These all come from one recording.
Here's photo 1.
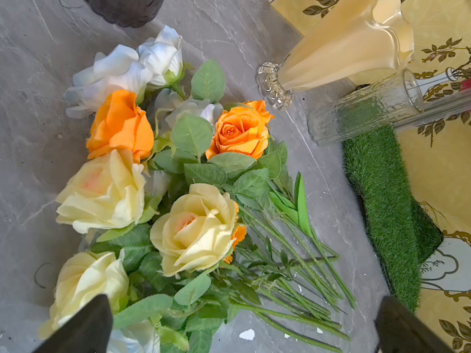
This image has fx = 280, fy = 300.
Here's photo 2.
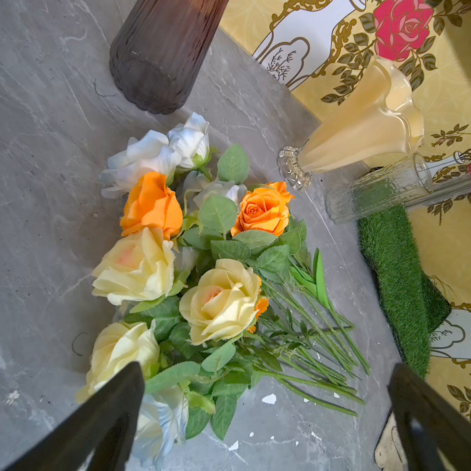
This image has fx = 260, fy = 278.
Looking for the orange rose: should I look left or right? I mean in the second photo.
left
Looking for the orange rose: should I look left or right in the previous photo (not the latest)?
left
